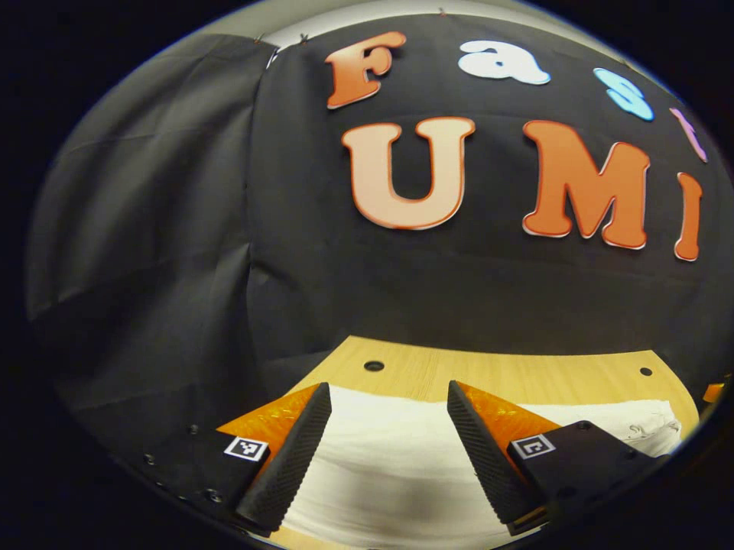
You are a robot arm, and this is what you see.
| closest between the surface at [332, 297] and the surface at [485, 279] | the surface at [485, 279] |
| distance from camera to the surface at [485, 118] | 0.362 m |
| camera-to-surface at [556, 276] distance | 0.393 m |
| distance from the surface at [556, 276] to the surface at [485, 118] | 0.402 m |
